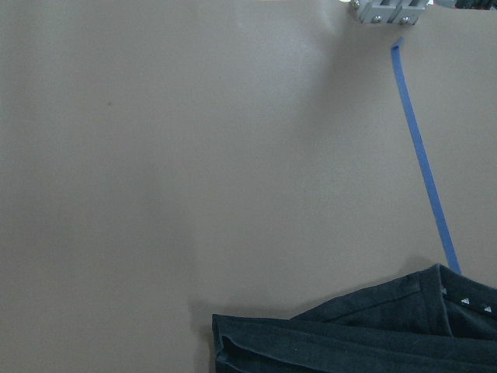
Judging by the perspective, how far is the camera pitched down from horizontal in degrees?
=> About 69°
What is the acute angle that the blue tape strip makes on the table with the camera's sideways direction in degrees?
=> About 84°
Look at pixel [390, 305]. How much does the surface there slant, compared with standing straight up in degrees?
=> About 85°
